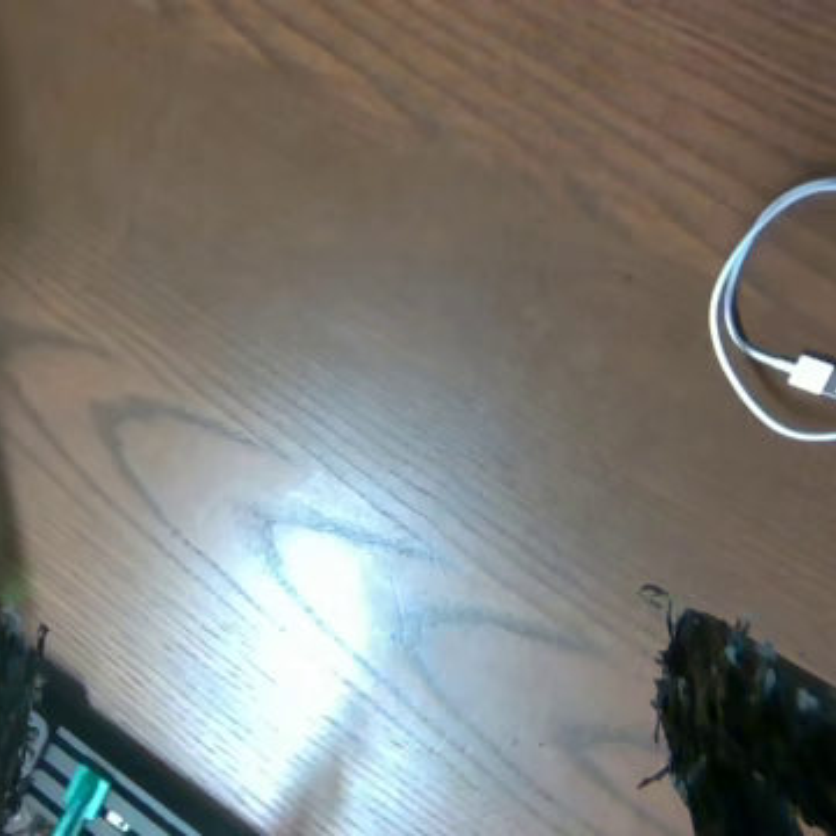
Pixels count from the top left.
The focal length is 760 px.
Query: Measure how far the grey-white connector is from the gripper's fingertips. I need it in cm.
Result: 31.9
